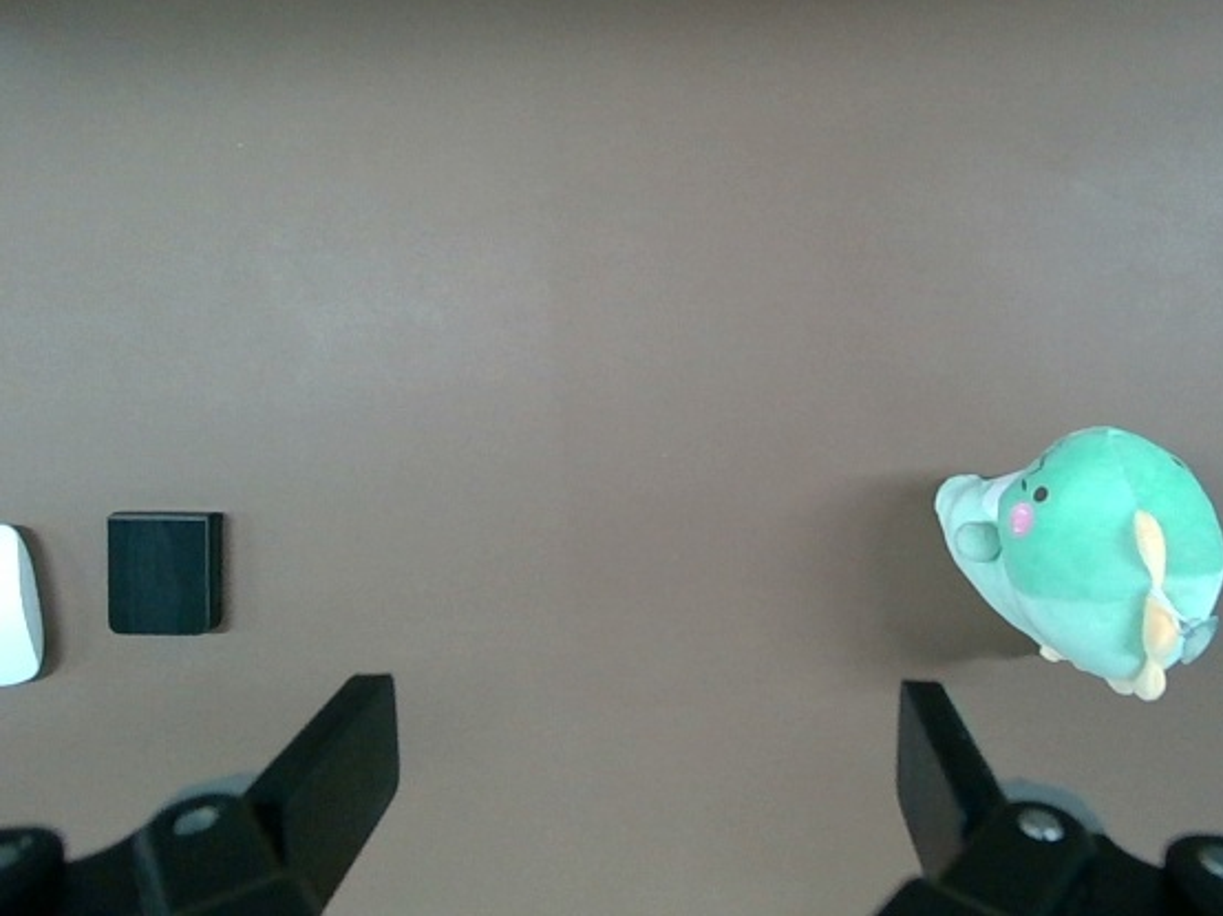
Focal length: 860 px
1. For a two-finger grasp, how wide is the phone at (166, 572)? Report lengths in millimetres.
A gripper closing on the phone at (166, 572) needs an opening of about 78 mm.
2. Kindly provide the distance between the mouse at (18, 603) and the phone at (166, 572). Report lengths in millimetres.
A string stretched from the mouse at (18, 603) to the phone at (166, 572) would measure 105 mm.
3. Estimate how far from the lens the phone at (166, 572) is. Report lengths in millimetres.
The range from the camera to the phone at (166, 572) is 585 mm.
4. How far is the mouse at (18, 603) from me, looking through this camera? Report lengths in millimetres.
In this image, the depth of the mouse at (18, 603) is roughly 586 mm.
